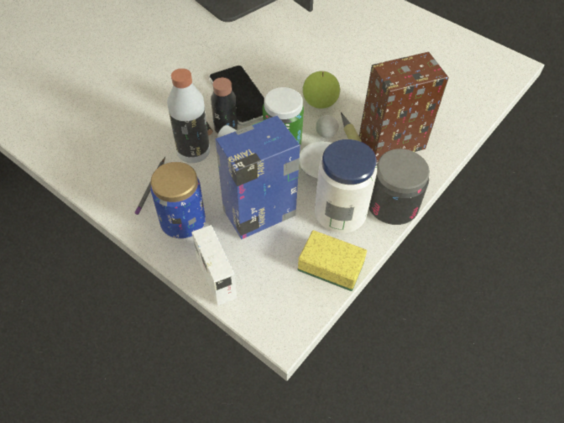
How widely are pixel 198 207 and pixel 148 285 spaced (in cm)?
86.5

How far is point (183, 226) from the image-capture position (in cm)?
84.6

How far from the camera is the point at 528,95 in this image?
2.130 m

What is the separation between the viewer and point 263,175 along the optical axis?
0.783m

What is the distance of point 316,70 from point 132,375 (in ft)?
2.995

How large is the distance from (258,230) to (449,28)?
2.129ft

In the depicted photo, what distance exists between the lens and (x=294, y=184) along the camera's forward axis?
2.747 feet

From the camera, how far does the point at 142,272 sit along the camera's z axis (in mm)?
1661

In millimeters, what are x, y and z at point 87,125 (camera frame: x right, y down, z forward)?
(-344, -152, 1015)

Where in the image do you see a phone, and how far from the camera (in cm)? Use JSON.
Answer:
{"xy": [243, 93], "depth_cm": 105.9}

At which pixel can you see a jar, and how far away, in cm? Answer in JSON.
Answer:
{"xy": [399, 186], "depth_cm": 82.5}

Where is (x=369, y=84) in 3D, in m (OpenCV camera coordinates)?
(0.139, -0.202, 0.904)

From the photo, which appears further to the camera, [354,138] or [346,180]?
[354,138]

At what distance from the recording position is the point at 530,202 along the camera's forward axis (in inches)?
72.17

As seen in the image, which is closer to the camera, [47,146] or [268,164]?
[268,164]

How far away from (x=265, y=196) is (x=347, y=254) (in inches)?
5.73

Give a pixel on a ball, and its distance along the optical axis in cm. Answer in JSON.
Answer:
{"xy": [326, 126], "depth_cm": 97.7}

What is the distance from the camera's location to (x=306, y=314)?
808mm

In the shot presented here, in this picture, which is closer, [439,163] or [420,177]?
[420,177]

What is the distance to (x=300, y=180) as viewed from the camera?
950mm
